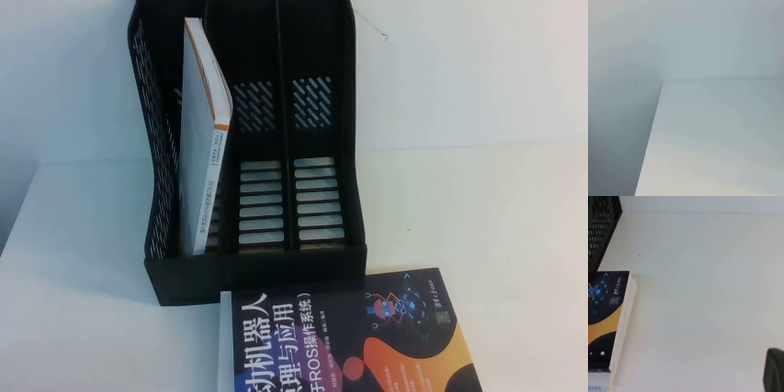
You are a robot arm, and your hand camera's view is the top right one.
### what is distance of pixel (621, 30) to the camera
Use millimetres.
It's 588 millimeters away.

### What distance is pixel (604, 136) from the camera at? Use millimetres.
It's 673 millimeters away.

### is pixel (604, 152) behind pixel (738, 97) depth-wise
yes

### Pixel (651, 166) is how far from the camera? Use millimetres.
I'd say 456 millimeters.

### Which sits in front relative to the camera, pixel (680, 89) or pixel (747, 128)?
It's pixel (747, 128).

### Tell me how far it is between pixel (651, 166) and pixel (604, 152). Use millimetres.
roughly 248 millimeters

